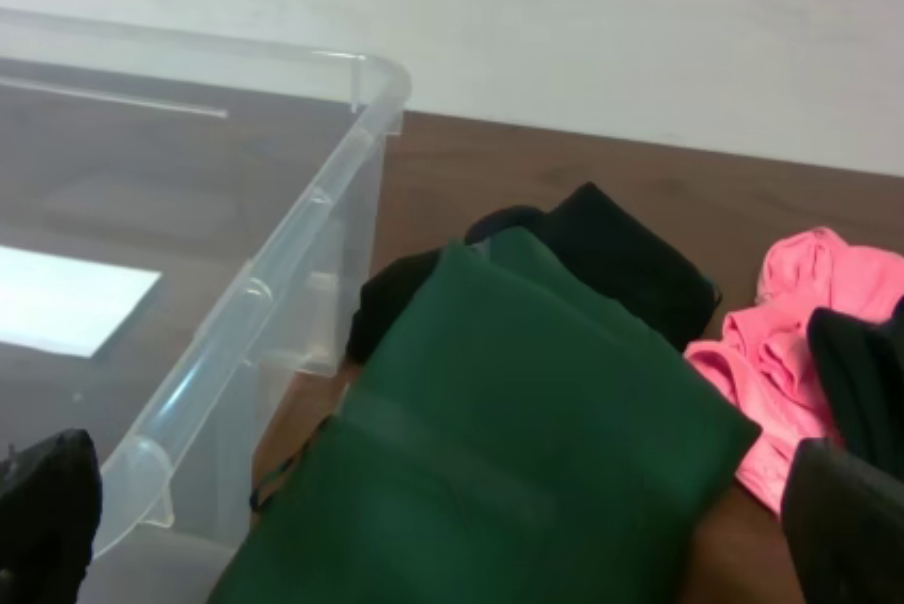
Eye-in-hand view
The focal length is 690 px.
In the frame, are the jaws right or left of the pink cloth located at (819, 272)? left
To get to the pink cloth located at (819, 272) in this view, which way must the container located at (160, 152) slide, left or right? right
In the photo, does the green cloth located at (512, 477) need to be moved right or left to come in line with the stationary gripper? left
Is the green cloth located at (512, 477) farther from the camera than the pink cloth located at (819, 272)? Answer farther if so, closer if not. closer
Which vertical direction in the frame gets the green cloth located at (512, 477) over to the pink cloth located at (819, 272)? up
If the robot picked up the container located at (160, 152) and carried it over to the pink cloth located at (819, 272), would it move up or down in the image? down
